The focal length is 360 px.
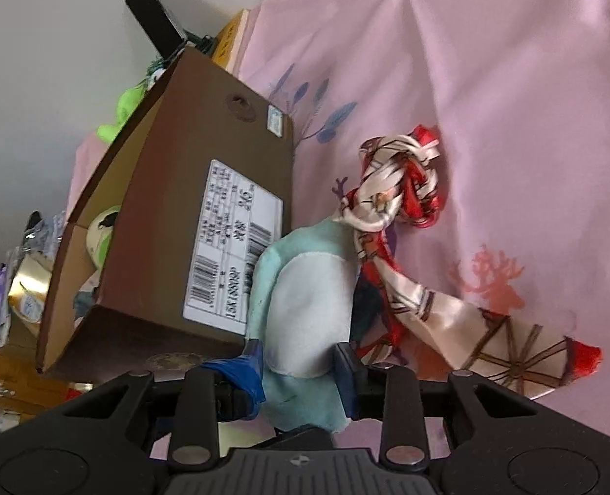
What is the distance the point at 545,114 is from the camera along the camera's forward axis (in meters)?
0.136

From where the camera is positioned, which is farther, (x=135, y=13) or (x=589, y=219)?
(x=135, y=13)

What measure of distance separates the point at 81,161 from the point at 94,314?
847 millimetres

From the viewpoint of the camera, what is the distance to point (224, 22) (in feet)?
1.867

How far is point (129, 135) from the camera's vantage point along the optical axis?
0.994 feet

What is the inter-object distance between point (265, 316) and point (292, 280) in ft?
0.086

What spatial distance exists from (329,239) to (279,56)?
0.298m

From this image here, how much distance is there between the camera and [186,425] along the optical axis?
62 millimetres

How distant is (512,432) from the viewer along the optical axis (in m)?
0.055

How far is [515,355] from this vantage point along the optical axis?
11.0 cm

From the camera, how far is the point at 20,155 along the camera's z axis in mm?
848

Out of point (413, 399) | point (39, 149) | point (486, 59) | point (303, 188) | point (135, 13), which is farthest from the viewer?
point (39, 149)

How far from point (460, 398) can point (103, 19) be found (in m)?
0.783

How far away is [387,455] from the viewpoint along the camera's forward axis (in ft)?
0.178

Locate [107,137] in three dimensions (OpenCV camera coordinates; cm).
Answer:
(-38.3, -21.7, 60.9)

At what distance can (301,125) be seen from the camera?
0.281m

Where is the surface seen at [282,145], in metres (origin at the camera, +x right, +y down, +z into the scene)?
(-0.017, -0.078, 0.267)

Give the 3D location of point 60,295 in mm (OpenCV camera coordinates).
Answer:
(-301, 56, 371)

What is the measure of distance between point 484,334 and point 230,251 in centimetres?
13.3

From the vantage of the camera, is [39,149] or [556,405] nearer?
[556,405]

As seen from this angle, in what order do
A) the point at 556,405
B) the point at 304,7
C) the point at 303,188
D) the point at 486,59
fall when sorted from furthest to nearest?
the point at 304,7 > the point at 303,188 > the point at 486,59 > the point at 556,405

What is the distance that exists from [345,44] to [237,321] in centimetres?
24.6

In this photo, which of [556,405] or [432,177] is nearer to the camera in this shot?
[556,405]
